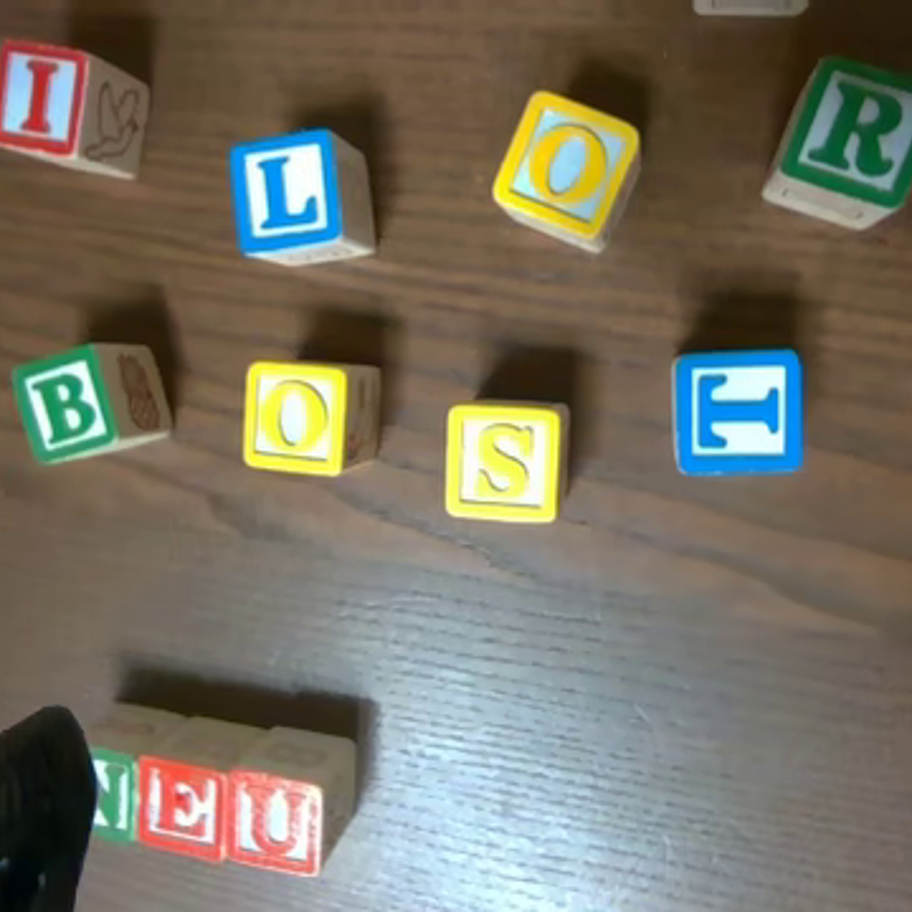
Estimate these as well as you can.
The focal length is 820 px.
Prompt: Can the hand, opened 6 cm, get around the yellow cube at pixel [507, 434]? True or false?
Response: True

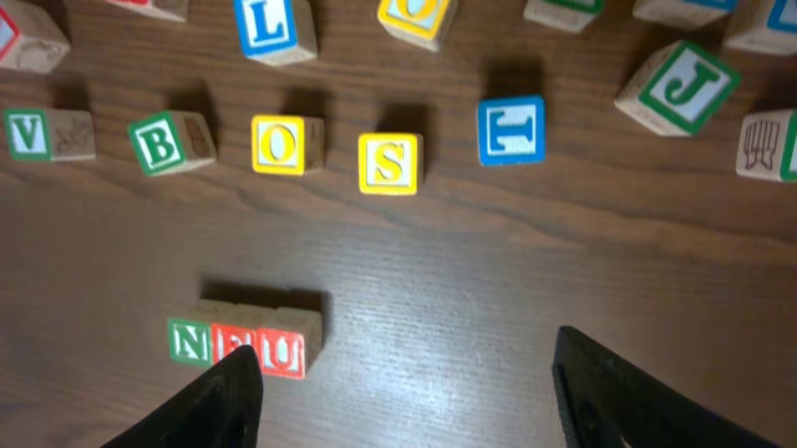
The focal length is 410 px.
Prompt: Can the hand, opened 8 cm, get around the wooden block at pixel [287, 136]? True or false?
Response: True

